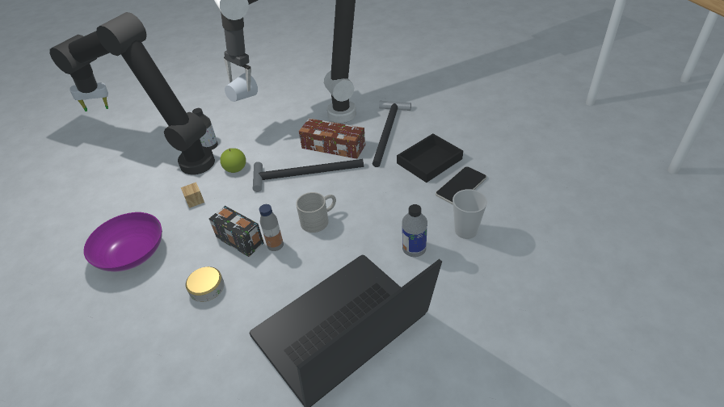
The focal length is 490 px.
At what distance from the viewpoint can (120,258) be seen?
1273 mm

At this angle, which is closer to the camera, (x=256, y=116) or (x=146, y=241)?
(x=146, y=241)

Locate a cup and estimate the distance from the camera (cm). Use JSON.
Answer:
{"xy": [241, 89], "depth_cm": 144.6}

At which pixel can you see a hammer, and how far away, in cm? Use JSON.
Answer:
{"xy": [388, 127], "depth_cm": 158.6}

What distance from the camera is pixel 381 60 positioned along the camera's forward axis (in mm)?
1966

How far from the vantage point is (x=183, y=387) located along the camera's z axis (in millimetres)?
1010

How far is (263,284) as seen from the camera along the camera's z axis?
1.188 metres

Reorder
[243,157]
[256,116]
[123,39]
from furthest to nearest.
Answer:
[256,116] > [243,157] > [123,39]

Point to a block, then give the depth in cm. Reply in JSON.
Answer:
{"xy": [192, 195], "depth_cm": 138.2}

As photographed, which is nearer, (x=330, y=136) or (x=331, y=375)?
(x=331, y=375)

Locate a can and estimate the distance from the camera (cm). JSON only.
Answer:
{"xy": [204, 283], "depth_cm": 115.7}

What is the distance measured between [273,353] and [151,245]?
496 mm

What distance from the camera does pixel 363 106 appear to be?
1727 mm

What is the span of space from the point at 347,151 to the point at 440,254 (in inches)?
18.75

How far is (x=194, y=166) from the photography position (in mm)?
1488

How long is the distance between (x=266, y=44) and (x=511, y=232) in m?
1.416

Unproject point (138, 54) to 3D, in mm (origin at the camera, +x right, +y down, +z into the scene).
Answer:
(-598, -399, 1307)

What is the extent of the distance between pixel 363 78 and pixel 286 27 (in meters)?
0.612

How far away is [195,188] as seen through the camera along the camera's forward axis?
1394 mm

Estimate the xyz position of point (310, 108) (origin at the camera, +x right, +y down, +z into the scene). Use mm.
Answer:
(-183, -339, 1741)

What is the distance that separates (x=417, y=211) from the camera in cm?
113.9
